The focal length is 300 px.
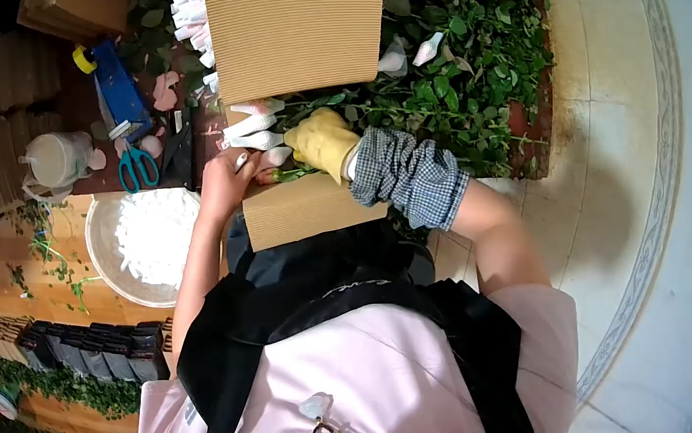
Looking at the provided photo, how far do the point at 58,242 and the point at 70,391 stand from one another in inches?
48.47

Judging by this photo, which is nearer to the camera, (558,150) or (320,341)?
(320,341)

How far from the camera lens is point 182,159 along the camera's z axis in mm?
474

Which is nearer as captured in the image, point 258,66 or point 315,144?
point 258,66

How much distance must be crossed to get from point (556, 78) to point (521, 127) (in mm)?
299

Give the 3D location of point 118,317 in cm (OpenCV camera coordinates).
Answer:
(-133.9, 65.0, 136.7)

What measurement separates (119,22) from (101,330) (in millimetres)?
1753

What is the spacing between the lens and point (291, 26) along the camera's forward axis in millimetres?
295

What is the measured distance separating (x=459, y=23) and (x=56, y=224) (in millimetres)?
1938

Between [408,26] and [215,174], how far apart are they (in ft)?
1.315

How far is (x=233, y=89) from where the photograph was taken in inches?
12.94

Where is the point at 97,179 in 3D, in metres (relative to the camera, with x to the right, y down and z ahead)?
(-0.486, -0.067, 0.444)

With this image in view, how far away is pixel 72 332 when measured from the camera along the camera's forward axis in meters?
1.137

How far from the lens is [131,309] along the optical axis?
1.376 meters

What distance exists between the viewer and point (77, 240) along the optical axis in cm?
115.9

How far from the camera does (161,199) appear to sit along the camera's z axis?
1053mm

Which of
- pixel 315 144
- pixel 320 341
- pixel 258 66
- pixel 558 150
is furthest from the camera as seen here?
pixel 558 150

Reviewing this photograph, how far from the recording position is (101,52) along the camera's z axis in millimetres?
349

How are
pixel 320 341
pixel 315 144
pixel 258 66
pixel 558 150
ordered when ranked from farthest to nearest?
1. pixel 558 150
2. pixel 315 144
3. pixel 258 66
4. pixel 320 341

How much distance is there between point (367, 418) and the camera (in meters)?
0.177

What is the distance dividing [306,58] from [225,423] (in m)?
0.389

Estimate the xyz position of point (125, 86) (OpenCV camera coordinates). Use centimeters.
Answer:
(-38.3, -23.0, 39.1)
